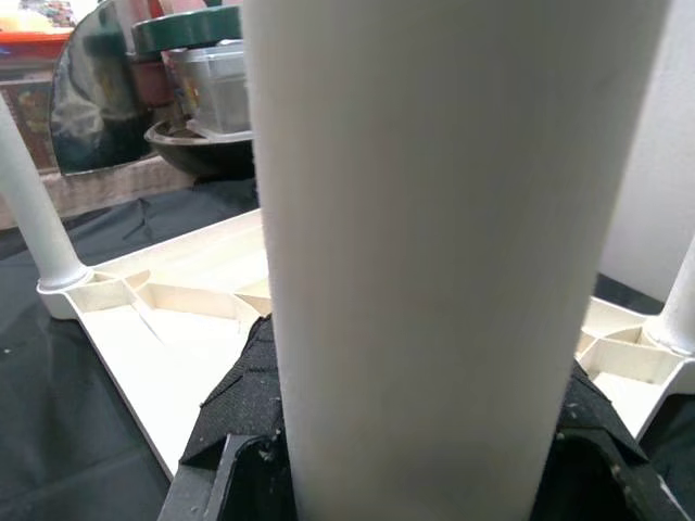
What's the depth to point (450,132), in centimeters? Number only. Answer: 4.1
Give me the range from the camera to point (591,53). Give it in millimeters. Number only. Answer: 39
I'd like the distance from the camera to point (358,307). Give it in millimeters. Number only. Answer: 49
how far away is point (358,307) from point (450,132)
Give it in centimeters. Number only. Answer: 2.1
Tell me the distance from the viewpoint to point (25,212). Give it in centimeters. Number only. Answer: 42.1
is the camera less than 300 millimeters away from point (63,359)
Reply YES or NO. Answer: NO.
